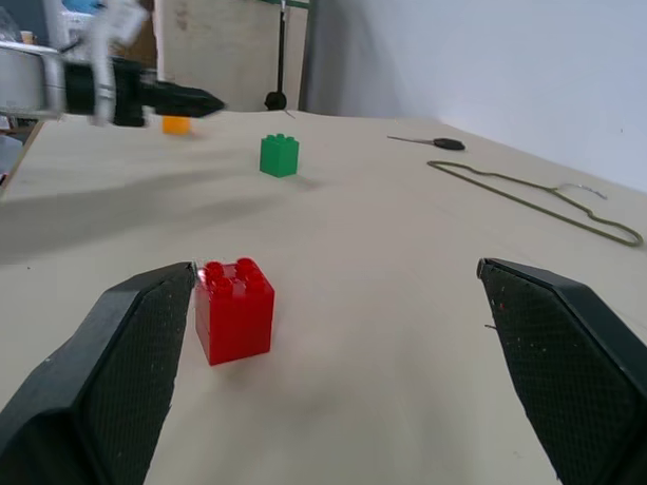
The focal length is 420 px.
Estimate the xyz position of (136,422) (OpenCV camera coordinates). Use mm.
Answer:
(-31, 30, 69)

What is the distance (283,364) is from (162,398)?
130 mm

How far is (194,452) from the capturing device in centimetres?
15.7

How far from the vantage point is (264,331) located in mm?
204

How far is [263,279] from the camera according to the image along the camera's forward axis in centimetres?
19.9

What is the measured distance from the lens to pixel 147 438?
2.85 inches

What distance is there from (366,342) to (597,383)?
0.554ft

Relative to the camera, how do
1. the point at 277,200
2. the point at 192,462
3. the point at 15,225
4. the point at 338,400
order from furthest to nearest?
the point at 277,200 > the point at 15,225 > the point at 338,400 > the point at 192,462

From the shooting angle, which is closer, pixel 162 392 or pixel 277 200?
pixel 162 392

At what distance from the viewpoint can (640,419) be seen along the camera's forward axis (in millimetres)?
57

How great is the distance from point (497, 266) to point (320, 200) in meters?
0.326

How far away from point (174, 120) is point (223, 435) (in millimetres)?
509

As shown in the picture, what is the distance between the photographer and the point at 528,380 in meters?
0.082

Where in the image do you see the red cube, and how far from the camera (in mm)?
(235, 309), 190 mm

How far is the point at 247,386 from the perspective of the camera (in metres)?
0.190

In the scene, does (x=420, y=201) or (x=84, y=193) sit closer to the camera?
(x=84, y=193)

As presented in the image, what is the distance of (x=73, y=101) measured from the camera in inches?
12.93

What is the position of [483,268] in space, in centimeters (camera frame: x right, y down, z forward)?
(4.0, 0.7, 10.5)
